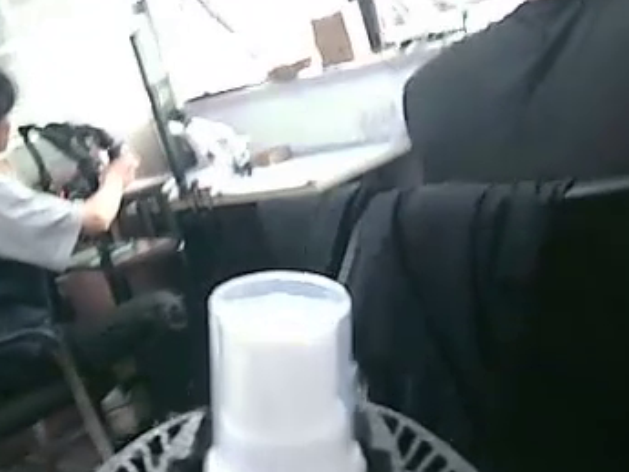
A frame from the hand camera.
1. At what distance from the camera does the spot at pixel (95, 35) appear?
3470 millimetres
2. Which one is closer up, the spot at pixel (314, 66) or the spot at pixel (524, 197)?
the spot at pixel (524, 197)
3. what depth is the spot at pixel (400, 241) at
711 millimetres
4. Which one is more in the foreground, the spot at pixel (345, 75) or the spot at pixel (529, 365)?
the spot at pixel (529, 365)
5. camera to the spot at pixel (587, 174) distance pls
713 millimetres
